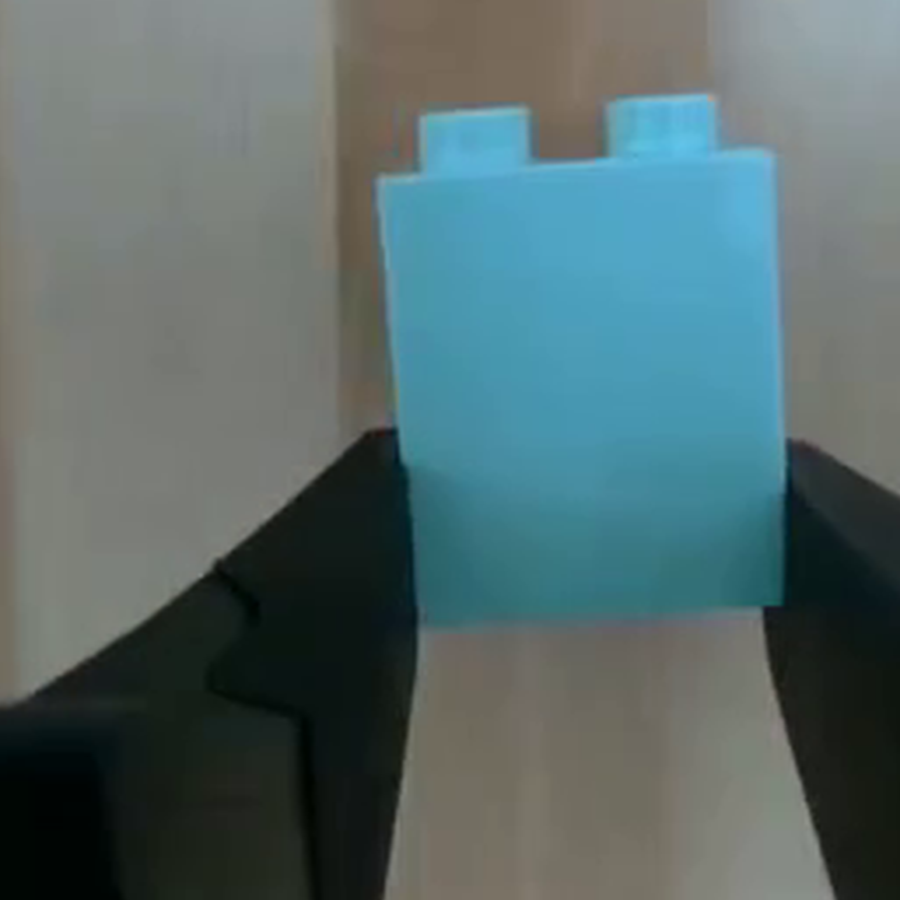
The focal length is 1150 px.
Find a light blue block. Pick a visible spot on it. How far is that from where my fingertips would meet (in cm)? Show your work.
Where the fingertips would meet: pixel (592, 481), depth ~ 10.9 cm
Light blue block: pixel (579, 271), depth ~ 8.9 cm
Ahead = object depth - fingertip depth = 8.9 - 10.9 = -2.0 cm
Right of the fingertips ~ -0.3 cm
Down from the fingertips ~ -2.0 cm
Total distance = sqrt(ahead**2 + right**2 + down**2) = sqrt((-2.0)**2 + (-0.3)**2 + (-2.0)**2) = 2.8 cm
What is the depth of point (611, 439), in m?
0.090
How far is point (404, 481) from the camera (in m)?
0.094
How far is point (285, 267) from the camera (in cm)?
11.9
